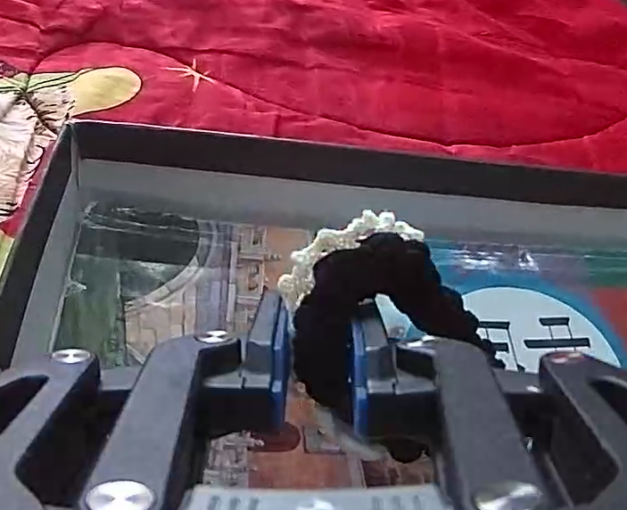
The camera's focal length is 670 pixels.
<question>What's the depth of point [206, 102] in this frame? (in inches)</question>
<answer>10.9 in, roughly.</answer>
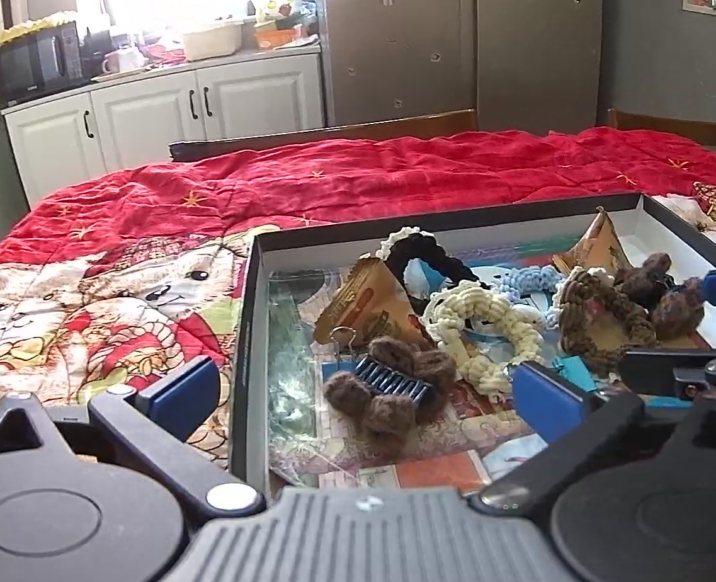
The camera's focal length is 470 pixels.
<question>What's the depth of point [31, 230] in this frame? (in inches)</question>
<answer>17.0 in, roughly.</answer>
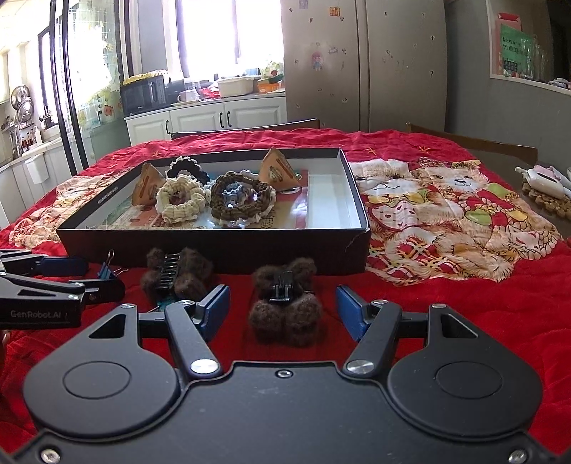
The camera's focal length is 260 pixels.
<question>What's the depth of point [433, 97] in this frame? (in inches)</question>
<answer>46.5 in, roughly.</answer>
